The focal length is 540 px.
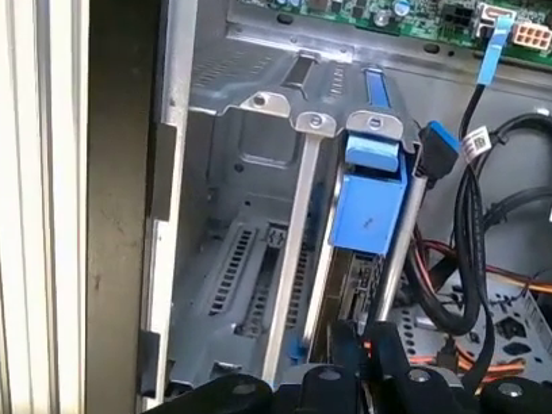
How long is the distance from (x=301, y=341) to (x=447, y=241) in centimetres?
16.7

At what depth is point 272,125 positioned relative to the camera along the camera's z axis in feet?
1.101

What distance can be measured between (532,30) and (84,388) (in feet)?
0.882

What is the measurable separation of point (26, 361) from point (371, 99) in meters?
0.367

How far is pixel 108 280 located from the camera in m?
0.184

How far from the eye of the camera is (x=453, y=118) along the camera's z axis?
318 mm

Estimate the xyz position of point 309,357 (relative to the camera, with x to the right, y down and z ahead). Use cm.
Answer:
(1.3, 5.9, 21.1)

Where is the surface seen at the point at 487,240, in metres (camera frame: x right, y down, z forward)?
(0.140, 0.022, 0.342)

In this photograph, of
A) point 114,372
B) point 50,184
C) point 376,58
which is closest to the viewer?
point 114,372

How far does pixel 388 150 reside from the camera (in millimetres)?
165

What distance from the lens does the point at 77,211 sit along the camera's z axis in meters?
0.381

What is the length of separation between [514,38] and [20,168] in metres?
0.321

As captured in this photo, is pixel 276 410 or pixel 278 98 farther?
pixel 278 98

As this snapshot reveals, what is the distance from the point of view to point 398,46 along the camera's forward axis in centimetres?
30.1

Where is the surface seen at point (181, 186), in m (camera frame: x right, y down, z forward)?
(-0.029, -0.007, 0.173)

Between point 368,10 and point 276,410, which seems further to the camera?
point 368,10

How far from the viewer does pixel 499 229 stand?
0.339 meters

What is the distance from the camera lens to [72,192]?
0.376m

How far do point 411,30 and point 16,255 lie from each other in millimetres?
315

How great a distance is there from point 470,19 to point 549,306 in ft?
0.611

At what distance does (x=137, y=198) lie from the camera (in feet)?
0.554

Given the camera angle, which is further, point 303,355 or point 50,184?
point 50,184

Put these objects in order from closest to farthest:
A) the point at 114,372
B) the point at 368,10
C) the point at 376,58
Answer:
the point at 114,372
the point at 368,10
the point at 376,58
